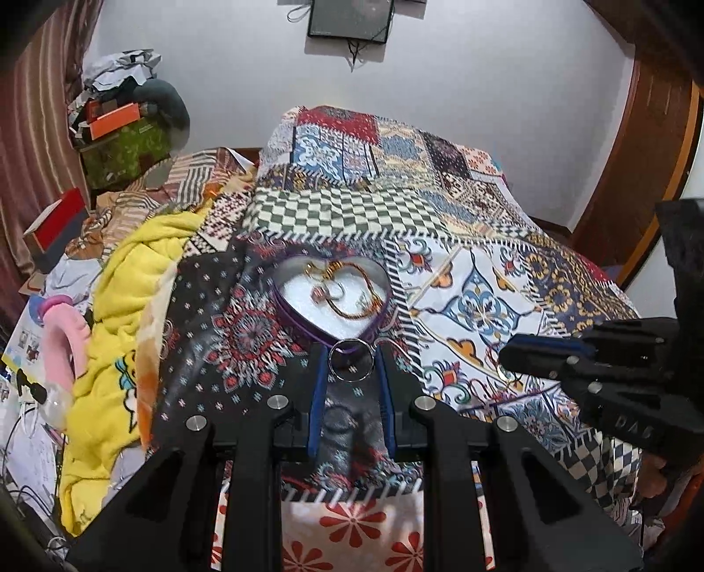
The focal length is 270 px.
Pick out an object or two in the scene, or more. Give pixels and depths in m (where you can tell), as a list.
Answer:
- silver ring (352,344)
- quilt (475,304): 0.282 m
- purple heart-shaped box (308,328): 0.188 m
- yellow blanket (128,308): 0.271 m

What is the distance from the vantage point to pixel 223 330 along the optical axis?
229 millimetres

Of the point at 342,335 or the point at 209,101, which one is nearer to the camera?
the point at 342,335

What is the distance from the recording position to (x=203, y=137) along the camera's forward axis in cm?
129.3

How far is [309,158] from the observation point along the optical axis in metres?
0.544

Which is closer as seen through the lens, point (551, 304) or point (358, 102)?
point (551, 304)

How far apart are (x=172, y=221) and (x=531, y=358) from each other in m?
0.474

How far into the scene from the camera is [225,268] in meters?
0.259

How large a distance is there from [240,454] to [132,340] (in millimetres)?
329

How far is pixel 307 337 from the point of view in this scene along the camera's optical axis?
192 millimetres

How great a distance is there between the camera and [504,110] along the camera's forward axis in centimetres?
122.8

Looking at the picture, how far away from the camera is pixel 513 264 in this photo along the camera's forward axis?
32.2 cm

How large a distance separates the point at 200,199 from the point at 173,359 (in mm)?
706

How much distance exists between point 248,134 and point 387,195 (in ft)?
4.554

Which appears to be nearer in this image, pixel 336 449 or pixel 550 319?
pixel 336 449

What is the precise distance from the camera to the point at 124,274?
28.6 centimetres

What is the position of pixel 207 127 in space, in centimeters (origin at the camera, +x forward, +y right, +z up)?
(125.2, -87.8, 93.9)

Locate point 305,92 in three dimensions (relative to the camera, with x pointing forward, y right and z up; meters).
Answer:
(1.194, -0.262, 1.044)
